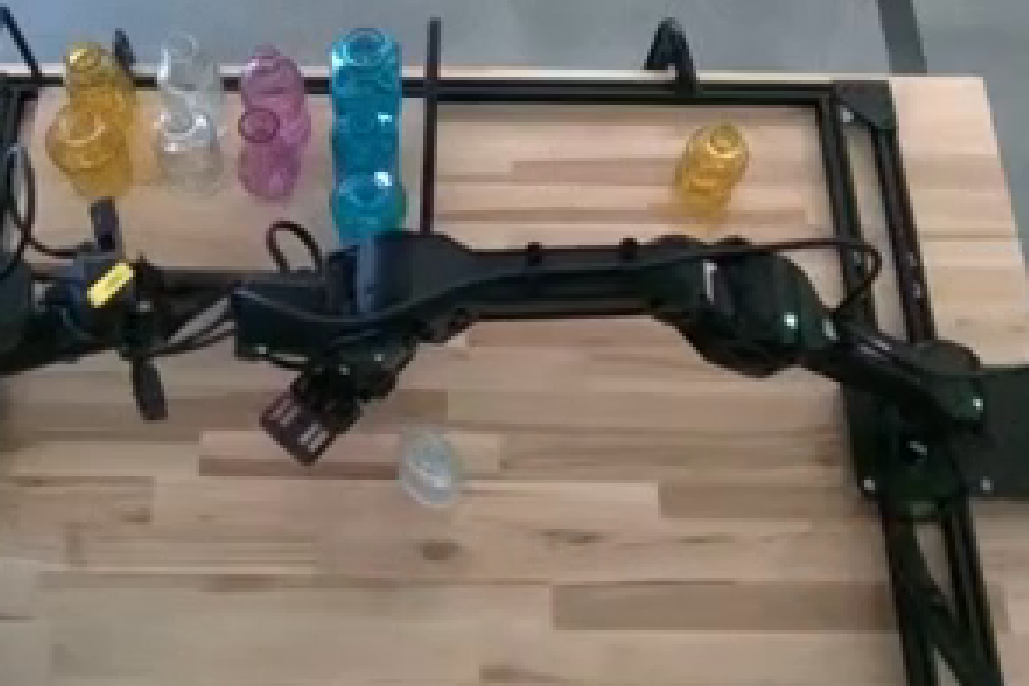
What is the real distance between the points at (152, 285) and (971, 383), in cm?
67.2
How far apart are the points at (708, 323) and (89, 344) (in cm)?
47.2
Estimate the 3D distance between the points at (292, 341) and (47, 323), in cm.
21.0
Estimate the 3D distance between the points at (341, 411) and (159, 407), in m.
0.144
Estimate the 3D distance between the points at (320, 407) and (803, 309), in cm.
37.1
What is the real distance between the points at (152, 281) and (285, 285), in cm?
16.0
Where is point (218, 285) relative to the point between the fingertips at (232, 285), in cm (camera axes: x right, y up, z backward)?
-1.0, 0.0, 0.9
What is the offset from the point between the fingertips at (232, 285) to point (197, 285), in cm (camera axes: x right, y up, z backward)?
-2.6, 0.0, 1.5
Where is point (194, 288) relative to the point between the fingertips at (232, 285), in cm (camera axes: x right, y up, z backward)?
-3.0, -0.3, 1.2
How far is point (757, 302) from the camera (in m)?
0.759
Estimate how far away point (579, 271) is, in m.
0.733
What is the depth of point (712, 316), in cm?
73.1
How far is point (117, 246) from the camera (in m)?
0.921
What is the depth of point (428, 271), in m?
0.741
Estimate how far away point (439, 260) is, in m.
0.744
